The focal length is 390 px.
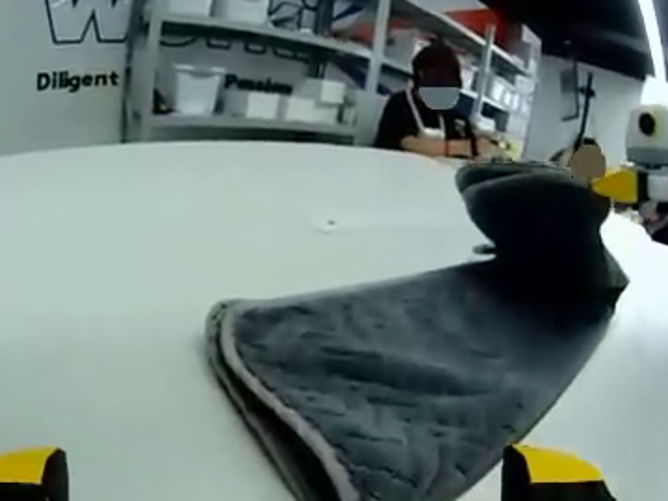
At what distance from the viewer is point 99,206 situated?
41.5 centimetres

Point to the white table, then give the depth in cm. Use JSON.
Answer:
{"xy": [88, 282], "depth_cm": 26.3}

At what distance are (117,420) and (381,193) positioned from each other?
1.977ft

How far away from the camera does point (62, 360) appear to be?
0.181m

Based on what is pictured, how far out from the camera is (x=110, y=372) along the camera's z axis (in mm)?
187

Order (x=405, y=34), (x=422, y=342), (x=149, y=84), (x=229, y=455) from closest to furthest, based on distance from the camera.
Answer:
1. (x=229, y=455)
2. (x=422, y=342)
3. (x=149, y=84)
4. (x=405, y=34)

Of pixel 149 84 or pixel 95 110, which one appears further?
pixel 95 110

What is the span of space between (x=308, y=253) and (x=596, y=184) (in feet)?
0.910

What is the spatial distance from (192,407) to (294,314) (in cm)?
8.6

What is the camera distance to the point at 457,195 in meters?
0.839

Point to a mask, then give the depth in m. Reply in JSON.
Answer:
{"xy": [431, 104], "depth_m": 1.676}

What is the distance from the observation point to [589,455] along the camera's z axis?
0.189 m

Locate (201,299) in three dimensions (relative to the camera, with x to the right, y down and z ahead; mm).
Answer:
(-97, 35, 275)

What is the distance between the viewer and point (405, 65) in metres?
2.903

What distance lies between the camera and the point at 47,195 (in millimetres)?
427

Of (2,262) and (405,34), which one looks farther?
(405,34)

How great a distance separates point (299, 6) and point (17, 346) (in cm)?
323.0

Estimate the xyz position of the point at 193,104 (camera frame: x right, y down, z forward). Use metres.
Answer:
(-0.790, -0.867, 2.087)

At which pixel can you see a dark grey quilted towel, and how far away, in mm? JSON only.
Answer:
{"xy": [425, 368], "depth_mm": 207}

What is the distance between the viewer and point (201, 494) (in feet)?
0.443
